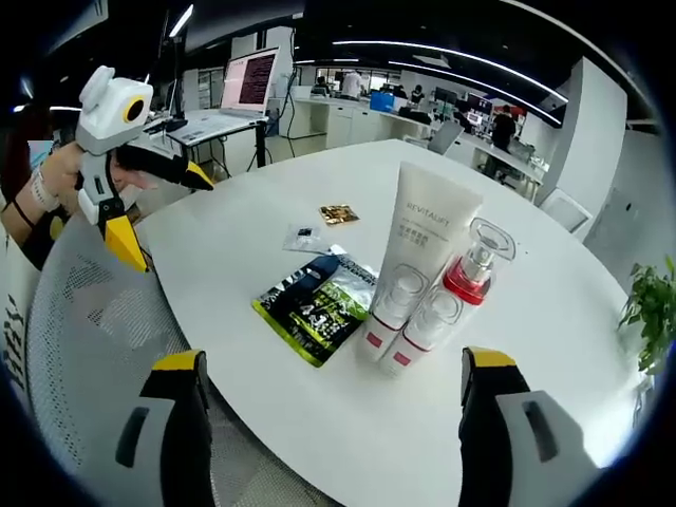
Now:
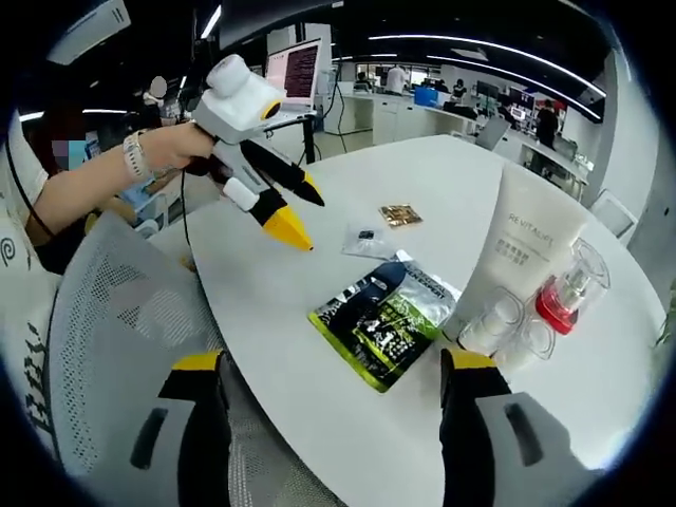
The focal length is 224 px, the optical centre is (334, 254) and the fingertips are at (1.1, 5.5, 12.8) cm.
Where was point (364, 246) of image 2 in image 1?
[302, 242]
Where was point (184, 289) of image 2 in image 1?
[143, 290]
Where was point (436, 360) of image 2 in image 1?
[367, 337]
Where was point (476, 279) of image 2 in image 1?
[386, 261]
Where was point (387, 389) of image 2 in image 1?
[322, 364]
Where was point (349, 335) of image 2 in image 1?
[286, 318]
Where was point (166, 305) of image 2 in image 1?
[128, 306]
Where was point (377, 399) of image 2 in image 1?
[314, 374]
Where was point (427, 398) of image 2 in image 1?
[360, 371]
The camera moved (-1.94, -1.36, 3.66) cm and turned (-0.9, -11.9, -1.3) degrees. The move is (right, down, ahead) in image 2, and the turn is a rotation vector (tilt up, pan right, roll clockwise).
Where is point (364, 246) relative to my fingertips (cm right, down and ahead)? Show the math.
In image 1: (302, 242)
Lens distortion: small
Without the rotation = (302, 242) rotated by (0.9, 11.9, 1.3) degrees = (349, 238)
Parallax in x = 349 - 364 = -15 px
Pixels from centre = 349 - 334 = 15 px
Depth = (focal length · move right - pixels from centre · move ahead) / parallax = (224 · (-1.94) - 15 · 3.66) / (-15) = (-434.56 - 54.9) / (-15) = -489.46 / (-15) = 32.6 cm
Right of the camera = (x - centre x) · depth / focal length = (364 - 334) · 32.6 / 224 = 4.4 cm
Down from the camera = (y - centre y) · depth / focal length = (246 - 254) · 32.6 / 224 = -1.2 cm
From the fingertips = (right, down, depth) - fingertips = (4.4, -1.2, 32.6) - (1.1, 5.5, 12.8) = (3.3, -6.7, 19.8) cm
Is that point where the fingertips would close? no
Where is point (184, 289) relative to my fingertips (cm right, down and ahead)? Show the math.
In image 1: (143, 290)
Lens distortion: too large to triangulate
Depth ≈ 25.6 cm
Right of the camera ≈ -20.9 cm
Down from the camera ≈ 4.9 cm
From the fingertips = (right, down, depth) - fingertips = (-20.9, 4.9, 25.6) - (1.1, 5.5, 12.8) = (-22.0, -0.6, 12.8) cm
Is that point where the fingertips would close? no
